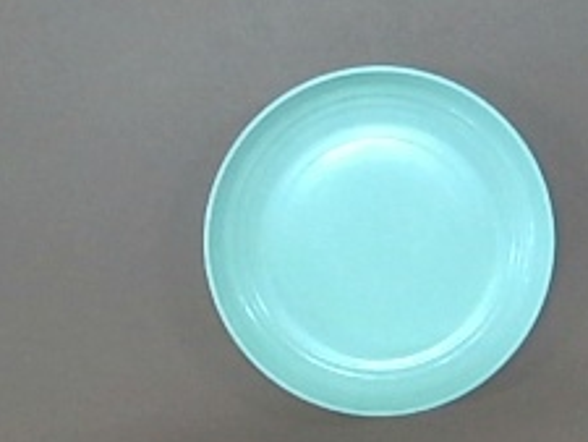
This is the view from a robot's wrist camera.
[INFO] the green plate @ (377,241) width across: 0.196 metres.
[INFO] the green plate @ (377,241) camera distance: 0.590 metres.
